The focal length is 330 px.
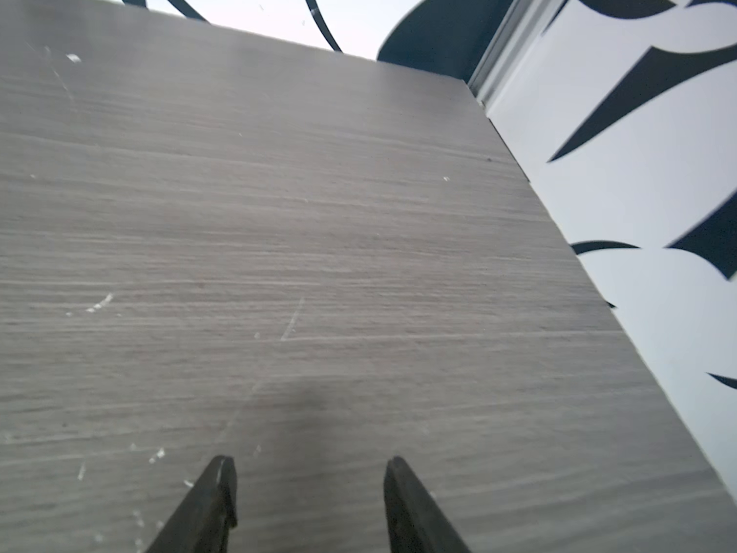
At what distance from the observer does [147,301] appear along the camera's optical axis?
14.4 cm

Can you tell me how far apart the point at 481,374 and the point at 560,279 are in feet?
0.41

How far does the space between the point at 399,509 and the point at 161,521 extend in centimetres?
8.7

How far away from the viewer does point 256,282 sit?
17.0 centimetres

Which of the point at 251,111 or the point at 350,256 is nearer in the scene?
the point at 350,256

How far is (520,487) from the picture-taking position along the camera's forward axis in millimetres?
159

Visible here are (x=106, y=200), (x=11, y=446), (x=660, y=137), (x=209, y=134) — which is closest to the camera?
(x=11, y=446)

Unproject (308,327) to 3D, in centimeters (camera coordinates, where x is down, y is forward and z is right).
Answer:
(2.4, 16.5, -3.2)

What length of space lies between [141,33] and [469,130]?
1.075ft

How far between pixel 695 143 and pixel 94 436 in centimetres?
43.5

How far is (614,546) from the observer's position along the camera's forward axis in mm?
160

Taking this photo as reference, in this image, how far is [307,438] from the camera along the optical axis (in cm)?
13.6

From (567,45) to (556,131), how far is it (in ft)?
0.28

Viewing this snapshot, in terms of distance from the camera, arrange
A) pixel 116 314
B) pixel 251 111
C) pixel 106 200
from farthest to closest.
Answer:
1. pixel 251 111
2. pixel 106 200
3. pixel 116 314

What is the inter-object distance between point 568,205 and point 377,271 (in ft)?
0.87

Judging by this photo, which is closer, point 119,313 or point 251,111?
point 119,313

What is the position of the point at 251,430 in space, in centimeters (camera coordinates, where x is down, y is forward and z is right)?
(5.9, 12.9, -4.9)

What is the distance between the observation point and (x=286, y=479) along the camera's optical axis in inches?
4.90

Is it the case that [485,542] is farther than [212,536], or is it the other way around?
[485,542]

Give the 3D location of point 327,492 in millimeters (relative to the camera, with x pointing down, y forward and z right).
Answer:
(80, 127, -17)

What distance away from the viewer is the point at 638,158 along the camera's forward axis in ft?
1.08

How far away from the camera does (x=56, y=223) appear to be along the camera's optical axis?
150 millimetres

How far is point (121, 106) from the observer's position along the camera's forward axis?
8.41 inches
